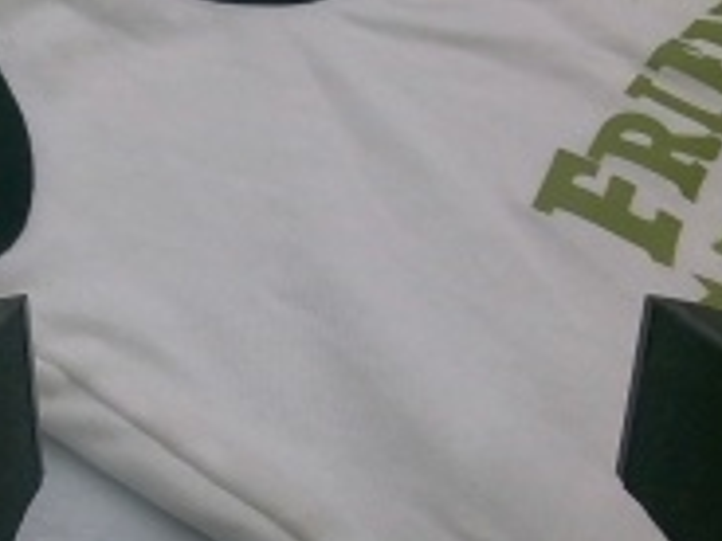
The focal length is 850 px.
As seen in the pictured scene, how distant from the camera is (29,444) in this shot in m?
0.094

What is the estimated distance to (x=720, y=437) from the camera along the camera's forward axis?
8.8 centimetres

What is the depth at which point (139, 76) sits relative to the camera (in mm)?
198

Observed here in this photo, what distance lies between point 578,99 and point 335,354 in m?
0.099

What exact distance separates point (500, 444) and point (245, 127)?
0.091 metres

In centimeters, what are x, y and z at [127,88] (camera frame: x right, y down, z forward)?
(-5.4, -4.2, 19.4)

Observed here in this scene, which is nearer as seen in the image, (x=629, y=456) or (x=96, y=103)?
(x=629, y=456)

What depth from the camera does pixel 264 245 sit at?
16.3 cm

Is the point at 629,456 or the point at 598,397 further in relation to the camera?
the point at 598,397

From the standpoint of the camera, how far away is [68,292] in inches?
5.83

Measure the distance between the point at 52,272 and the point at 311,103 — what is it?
75 mm

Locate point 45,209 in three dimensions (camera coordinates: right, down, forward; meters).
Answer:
(-0.062, -0.012, 0.162)

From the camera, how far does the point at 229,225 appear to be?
0.543 feet

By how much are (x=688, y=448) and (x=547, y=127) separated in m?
0.119

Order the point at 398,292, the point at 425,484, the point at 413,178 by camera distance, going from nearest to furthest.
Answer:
the point at 425,484 < the point at 398,292 < the point at 413,178

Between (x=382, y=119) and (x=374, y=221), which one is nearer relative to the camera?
(x=374, y=221)

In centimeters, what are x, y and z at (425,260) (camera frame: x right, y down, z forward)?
(1.2, -0.2, 16.6)

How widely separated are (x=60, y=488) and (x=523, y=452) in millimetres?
72

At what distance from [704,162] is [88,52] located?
142mm

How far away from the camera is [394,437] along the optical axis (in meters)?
0.136

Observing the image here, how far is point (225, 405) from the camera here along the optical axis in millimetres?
136

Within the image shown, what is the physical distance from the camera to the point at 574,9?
9.38 inches

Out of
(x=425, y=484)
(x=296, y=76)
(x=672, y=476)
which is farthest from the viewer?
(x=296, y=76)
